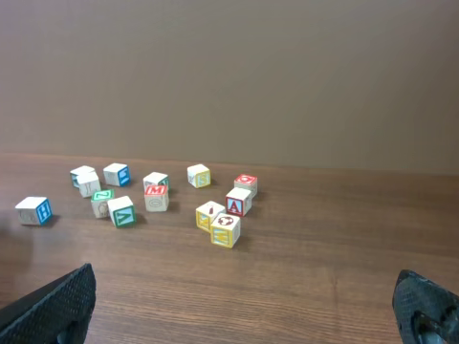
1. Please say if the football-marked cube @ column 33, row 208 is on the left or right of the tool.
Left
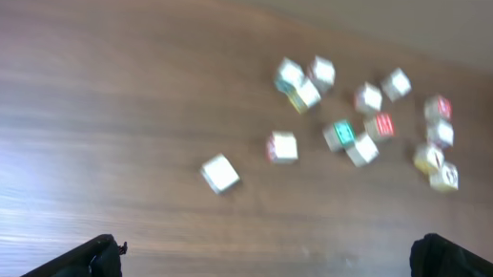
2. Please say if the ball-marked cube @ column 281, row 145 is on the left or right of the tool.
Right
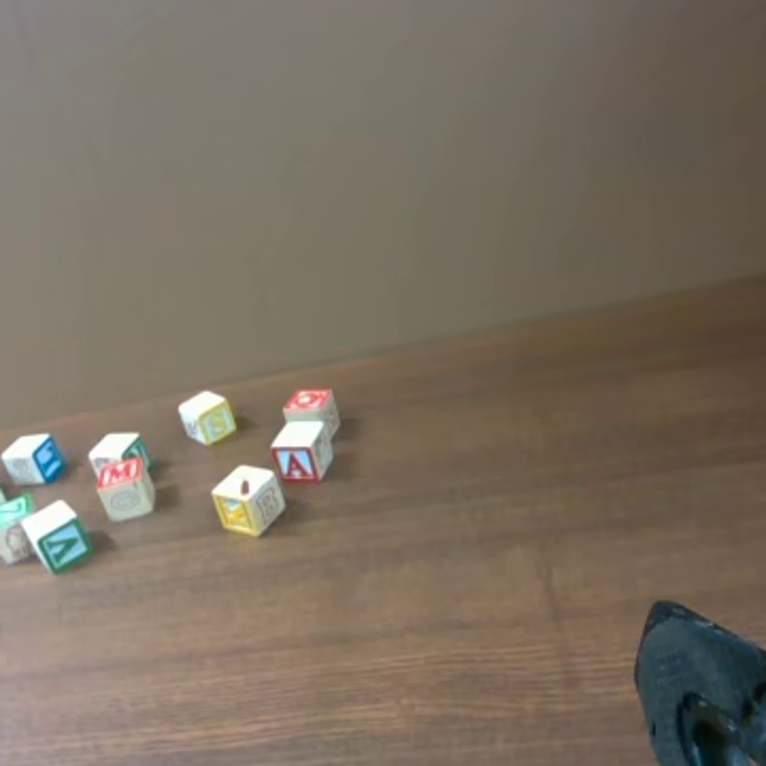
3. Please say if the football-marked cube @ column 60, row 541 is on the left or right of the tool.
Left
